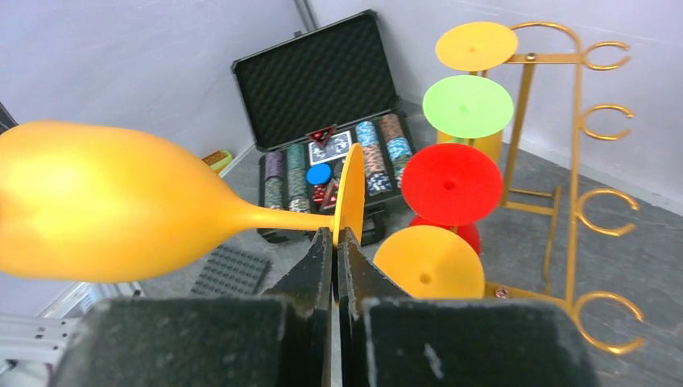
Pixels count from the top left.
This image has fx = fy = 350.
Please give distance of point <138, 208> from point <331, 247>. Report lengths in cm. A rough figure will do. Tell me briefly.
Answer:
distance from point <138, 208> to point <331, 247> is roughly 9 cm
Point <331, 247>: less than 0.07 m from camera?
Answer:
No.
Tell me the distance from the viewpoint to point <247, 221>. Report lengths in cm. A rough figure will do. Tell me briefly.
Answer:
Point <247, 221> is at a depth of 17 cm.
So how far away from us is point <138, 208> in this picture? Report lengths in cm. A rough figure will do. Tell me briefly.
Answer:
The range from the camera to point <138, 208> is 15 cm.
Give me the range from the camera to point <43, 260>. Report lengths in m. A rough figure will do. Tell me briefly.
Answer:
Point <43, 260> is at a depth of 0.15 m.
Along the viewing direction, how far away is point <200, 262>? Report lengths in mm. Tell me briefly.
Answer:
Looking through the camera, point <200, 262> is about 740 mm away.
